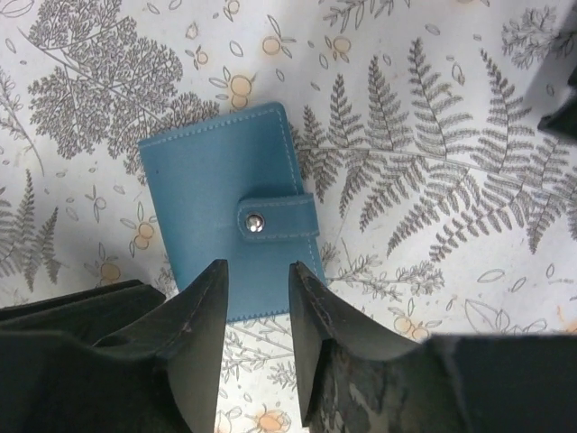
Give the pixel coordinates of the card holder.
226,202
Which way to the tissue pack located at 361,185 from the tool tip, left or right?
Not found
